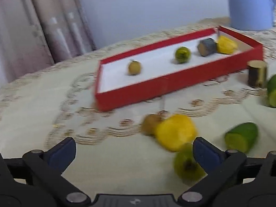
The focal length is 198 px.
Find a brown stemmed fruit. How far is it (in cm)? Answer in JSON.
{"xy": [151, 124], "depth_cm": 23.4}
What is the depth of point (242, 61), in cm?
30.2
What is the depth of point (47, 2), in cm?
86.7
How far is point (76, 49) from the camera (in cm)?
113.1
